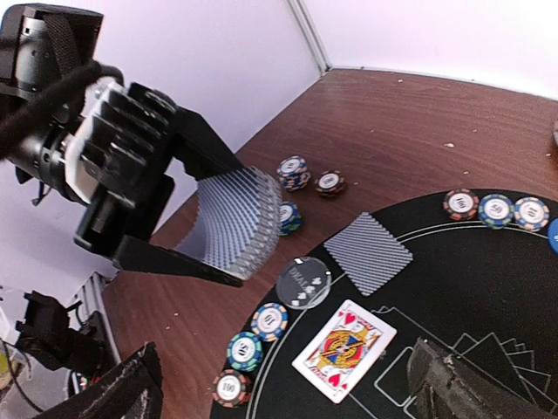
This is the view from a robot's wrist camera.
Question: Depth-wise, point (57, 158) or point (234, 304): which comes first?
Answer: point (57, 158)

Question: Is point (362, 211) less than 600 millimeters out from the lens? Answer yes or no.
Answer: yes

Question: In three-dimensional space, how far apart are point (229, 350) and point (362, 211) (mm)?
Answer: about 218 millimeters

Question: What's the distance from my viewpoint to point (57, 384) (mm)?
Answer: about 353 millimeters

